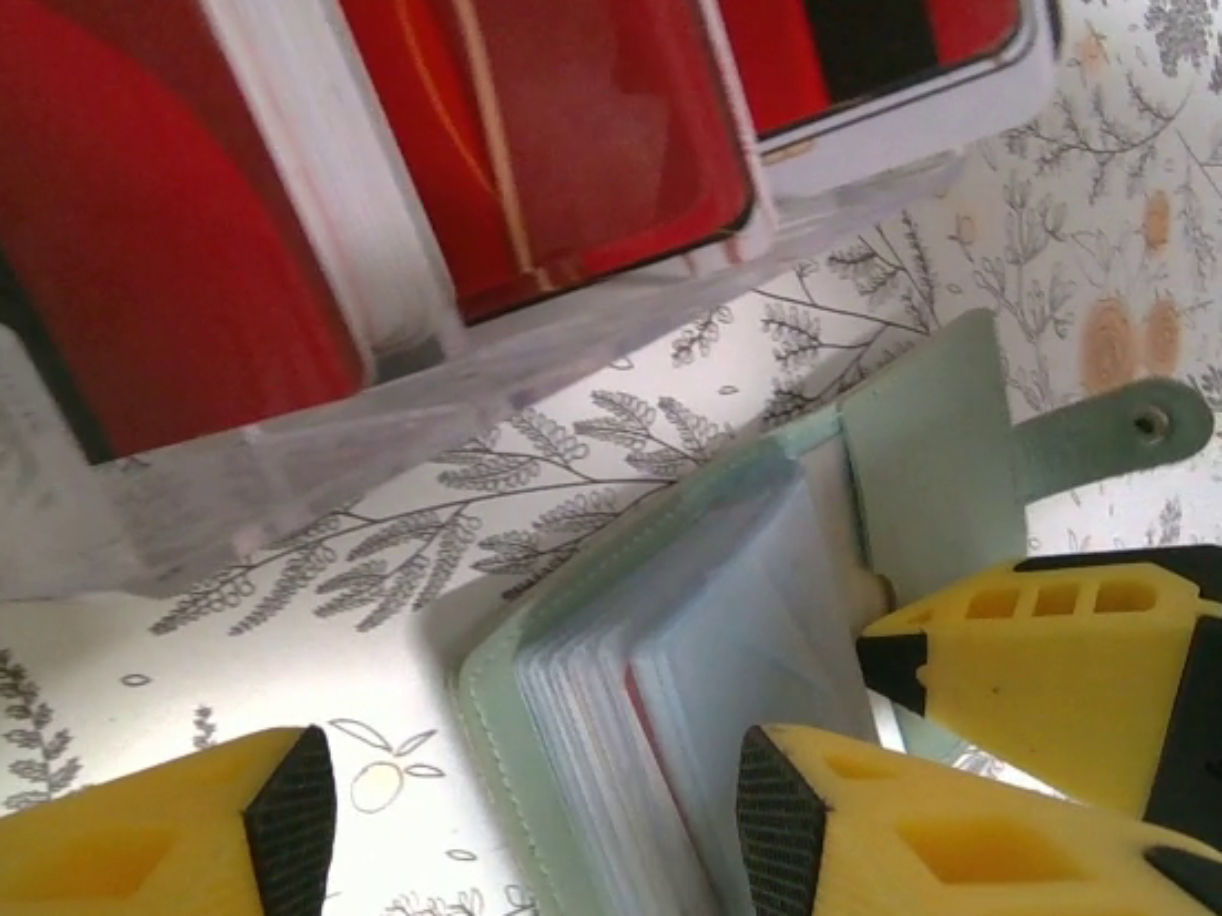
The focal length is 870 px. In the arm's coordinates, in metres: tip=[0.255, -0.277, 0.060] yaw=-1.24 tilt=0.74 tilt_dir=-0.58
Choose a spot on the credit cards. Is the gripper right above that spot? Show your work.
Credit cards: pixel (533, 118)
Where the gripper would land: (361, 673)
Error right in the picture ~ -0.007 m (measured in the arm's xy plane; from this camera angle, the point appears right of the landing spot)
Error up in the picture ~ 0.065 m
Picture right, in the arm's axes = (cos(yaw), sin(yaw)) = (cos(-1.24), sin(-1.24)) = (0.325, -0.946)
Picture up, in the arm's axes = (-sin(yaw), cos(yaw)) = (0.946, 0.325)
Move = error right * picture right + error up * picture up = -0.007 * (0.325, -0.946) + 0.065 * (0.946, 0.325) = (0.059, 0.028) m
New position = tip + move = (0.255, -0.277) + (0.059, 0.028) = (0.314, -0.249) m
Distance to move = sqrt(0.059**2 + 0.028**2) = 0.065 m
Lined up (within 0.02 m)? 0.065 >= 0.02, so no
